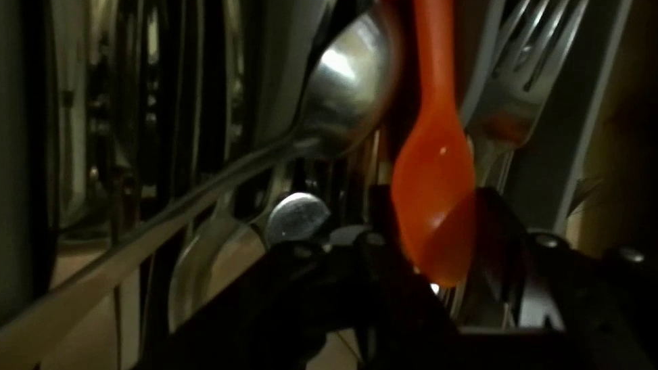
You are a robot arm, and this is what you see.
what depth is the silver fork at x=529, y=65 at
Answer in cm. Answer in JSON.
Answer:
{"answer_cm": 16.8}
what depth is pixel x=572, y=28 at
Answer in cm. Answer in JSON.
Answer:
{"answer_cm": 16.3}
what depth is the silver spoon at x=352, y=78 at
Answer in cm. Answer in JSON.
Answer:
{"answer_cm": 14.8}
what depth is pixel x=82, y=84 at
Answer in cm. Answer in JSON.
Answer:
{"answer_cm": 12.1}
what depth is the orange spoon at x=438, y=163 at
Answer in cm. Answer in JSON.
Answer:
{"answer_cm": 15.7}
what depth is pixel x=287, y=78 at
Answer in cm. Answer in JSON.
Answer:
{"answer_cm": 13.1}
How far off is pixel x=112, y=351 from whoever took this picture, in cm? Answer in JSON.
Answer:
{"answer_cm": 15.5}
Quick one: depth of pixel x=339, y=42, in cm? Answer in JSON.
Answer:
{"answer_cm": 14.3}
